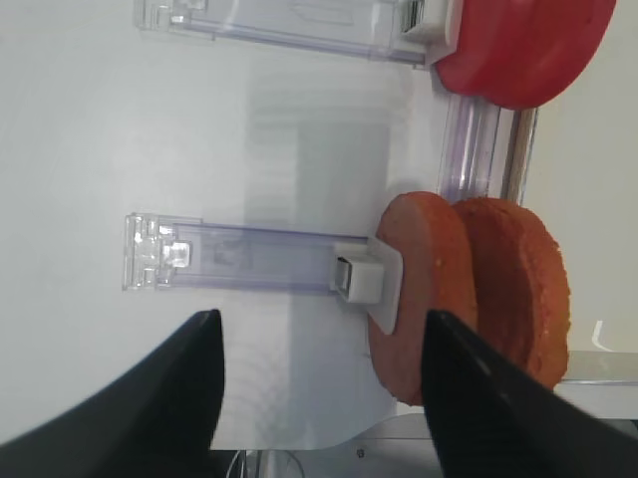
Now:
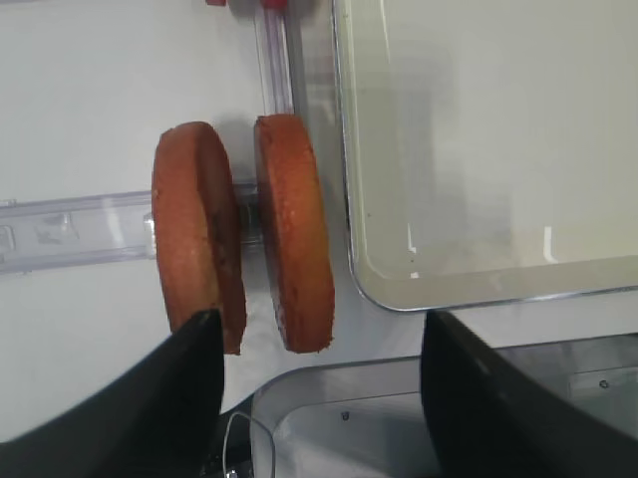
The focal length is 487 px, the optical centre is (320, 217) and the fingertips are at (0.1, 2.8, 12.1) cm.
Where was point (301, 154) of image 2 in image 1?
[550, 248]
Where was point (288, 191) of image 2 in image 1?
[544, 279]
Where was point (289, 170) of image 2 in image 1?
[543, 260]
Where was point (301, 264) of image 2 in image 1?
[549, 343]
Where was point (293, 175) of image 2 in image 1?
[550, 266]
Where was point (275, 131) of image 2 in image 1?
[521, 221]
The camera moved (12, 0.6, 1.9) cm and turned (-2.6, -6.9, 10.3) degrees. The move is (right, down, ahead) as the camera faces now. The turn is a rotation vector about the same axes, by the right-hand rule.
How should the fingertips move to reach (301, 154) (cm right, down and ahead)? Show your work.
Match in image 1: (550, 248)
Lens distortion: small
Without the rotation = (550, 248) rotated by (2.6, 6.9, -10.3) degrees = (626, 177)
Shift in x = 626 - 301 = 325 px
Pixels from centre = 626 - 320 = 306 px
Depth = (focal length * move right - pixels from centre * move ahead) / shift = (487 * 12 - 306 * 1.9) / 325 = (5844 - 581.4) / 325 = 5262.6 / 325 = 16.2 cm
Right of the camera = (x - centre x) * depth / focal length = (301 - 320) * 16.2 / 487 = -0.6 cm
Down from the camera = (y - centre y) * depth / focal length = (154 - 217) * 16.2 / 487 = -2.1 cm
Offset = (right, down, depth) - fingertips = (-0.6, -2.1, 16.2) - (0.1, 2.8, 12.1) = (-0.7, -4.9, 4.1) cm
Would the fingertips close on that exact spot? no
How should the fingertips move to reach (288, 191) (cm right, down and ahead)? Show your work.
Match in image 1: (544, 279)
Lens distortion: small
Without the rotation = (544, 279) rotated by (2.6, 6.9, -10.3) degrees = (625, 211)
Shift in x = 625 - 288 = 337 px
Pixels from centre = 625 - 320 = 305 px
Depth = (focal length * move right - pixels from centre * move ahead) / shift = (487 * 12 - 305 * 1.9) / 337 = (5844 - 579.5) / 337 = 5264.5 / 337 = 15.6 cm
Right of the camera = (x - centre x) * depth / focal length = (288 - 320) * 15.6 / 487 = -1.0 cm
Down from the camera = (y - centre y) * depth / focal length = (191 - 217) * 15.6 / 487 = -0.8 cm
Offset = (right, down, depth) - fingertips = (-1.0, -0.8, 15.6) - (0.1, 2.8, 12.1) = (-1.1, -3.6, 3.5) cm
Would the fingertips close on that exact spot? no
